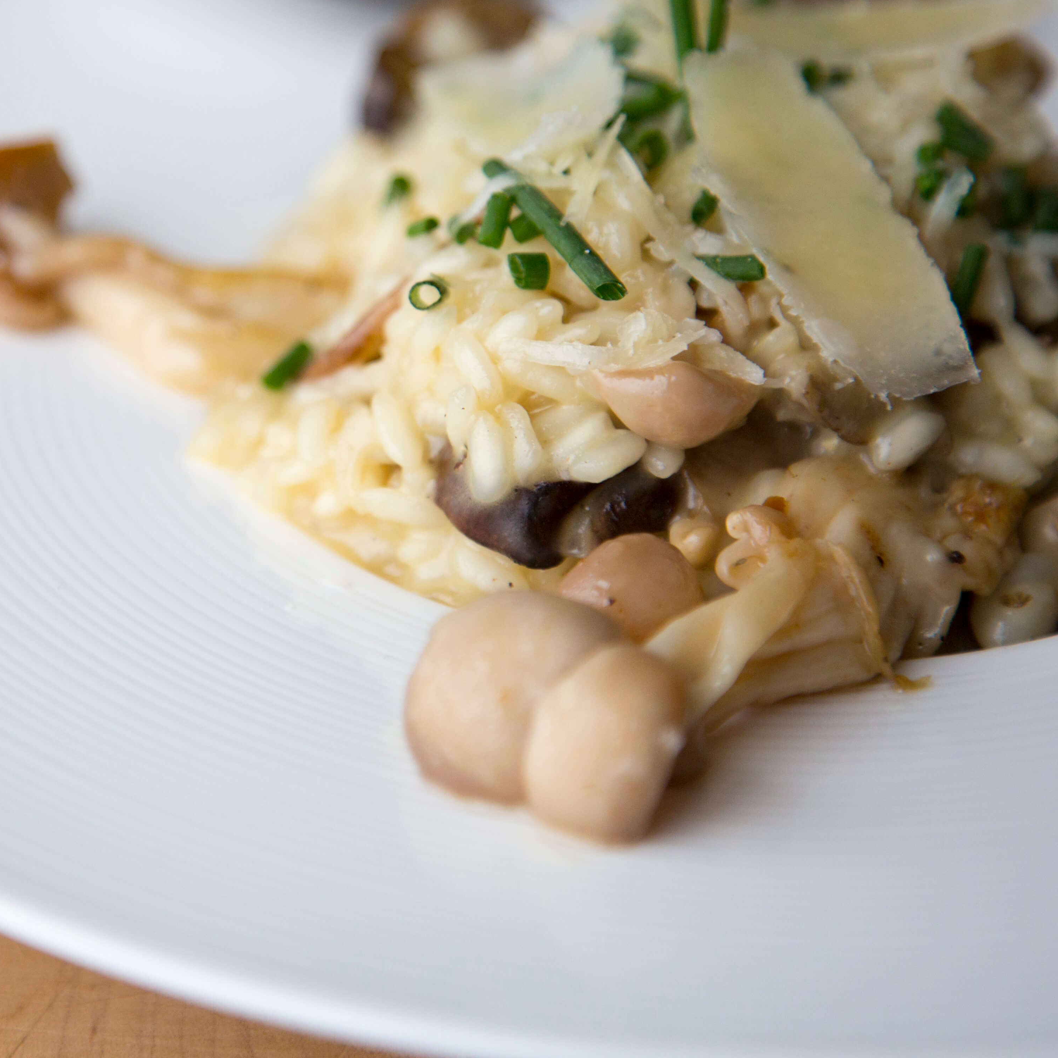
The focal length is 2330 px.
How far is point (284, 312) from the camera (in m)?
0.274
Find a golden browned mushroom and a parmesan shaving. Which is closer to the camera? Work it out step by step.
Golden browned mushroom: pixel (104, 276), depth ~ 27.6 cm
Parmesan shaving: pixel (822, 225), depth ~ 24.1 cm
Comparison: 24.1 < 27.6
Answer: parmesan shaving
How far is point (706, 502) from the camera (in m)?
0.237
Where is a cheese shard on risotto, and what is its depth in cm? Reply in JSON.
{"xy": [889, 22], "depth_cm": 27.3}
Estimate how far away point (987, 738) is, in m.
0.212
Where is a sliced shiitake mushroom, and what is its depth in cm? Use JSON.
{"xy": [554, 513], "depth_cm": 23.5}
